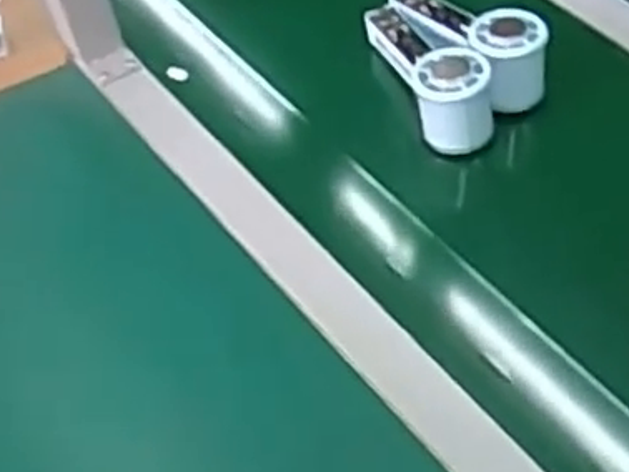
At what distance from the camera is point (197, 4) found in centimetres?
137.3

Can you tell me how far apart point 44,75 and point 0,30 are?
0.055m

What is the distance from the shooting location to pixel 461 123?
73.8cm

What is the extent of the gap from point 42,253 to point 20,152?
82 millimetres

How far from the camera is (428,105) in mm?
727

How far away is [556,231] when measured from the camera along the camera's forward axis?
0.939m

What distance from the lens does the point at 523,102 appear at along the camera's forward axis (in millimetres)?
772

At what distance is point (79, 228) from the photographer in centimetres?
78.4

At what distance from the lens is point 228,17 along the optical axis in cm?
135.0

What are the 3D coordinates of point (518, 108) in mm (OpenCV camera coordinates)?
(153, -95, 775)

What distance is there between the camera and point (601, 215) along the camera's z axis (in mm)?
897

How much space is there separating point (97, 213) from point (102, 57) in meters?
0.149

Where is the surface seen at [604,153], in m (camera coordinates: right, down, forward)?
(0.246, -0.070, 0.873)

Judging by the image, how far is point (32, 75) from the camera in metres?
0.876

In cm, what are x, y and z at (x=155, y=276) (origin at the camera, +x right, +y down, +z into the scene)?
(-11.1, 2.8, 76.3)

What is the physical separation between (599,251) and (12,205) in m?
0.486

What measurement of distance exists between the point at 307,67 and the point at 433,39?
495mm
